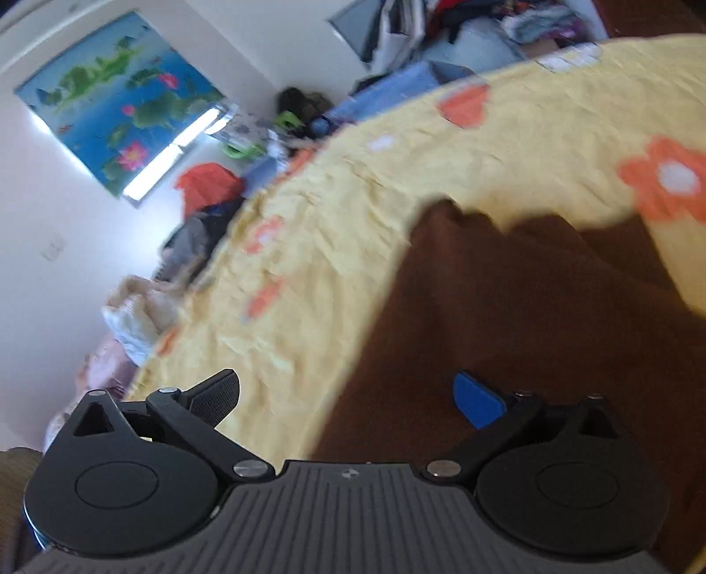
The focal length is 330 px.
Depth-wise, point column 153, row 69 or point column 287, row 44: which comes first?
point column 153, row 69
Estimate the camera's range to point column 409, row 212. Report lengths in centimeters. No need to be exact.
32 cm
How much distance separates the camera from point column 455, row 87, in centimeters? No need to be exact.
48 cm
Give the range difference of point column 234, row 83 relative to point column 188, row 247. Report lengths in centimeters. No need to be exact.
140 cm
Point column 458, row 356 and point column 409, row 212: distance, in centimeters? No need to be exact.
20 cm
Estimate depth: point column 458, row 356. Report lengths in centimeters. No need to be exact.
16 cm
